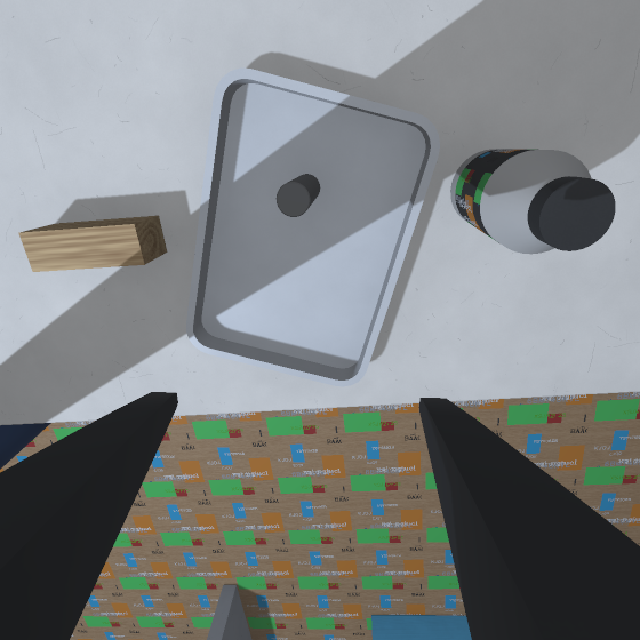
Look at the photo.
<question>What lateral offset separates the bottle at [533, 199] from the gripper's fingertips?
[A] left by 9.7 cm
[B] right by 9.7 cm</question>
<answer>B</answer>
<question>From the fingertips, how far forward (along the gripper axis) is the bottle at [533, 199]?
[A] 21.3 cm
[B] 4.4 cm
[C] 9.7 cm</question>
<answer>C</answer>
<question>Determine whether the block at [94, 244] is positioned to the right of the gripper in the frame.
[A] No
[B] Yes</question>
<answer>A</answer>
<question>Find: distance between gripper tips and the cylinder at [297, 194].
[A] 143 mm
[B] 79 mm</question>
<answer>A</answer>
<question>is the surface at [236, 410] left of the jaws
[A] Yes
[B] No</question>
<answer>A</answer>
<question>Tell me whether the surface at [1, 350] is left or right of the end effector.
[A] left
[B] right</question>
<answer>A</answer>
